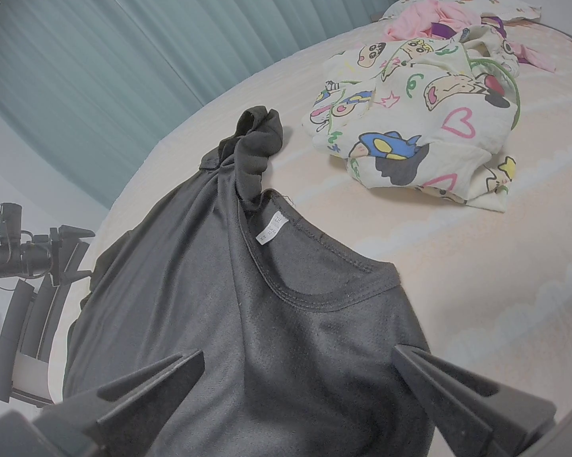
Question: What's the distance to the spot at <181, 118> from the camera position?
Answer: Approximately 1432 millimeters.

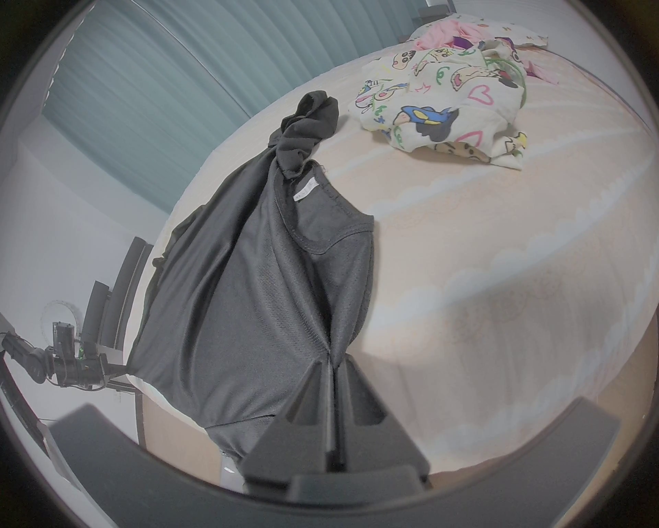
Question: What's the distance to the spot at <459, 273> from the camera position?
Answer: Approximately 86 millimeters.

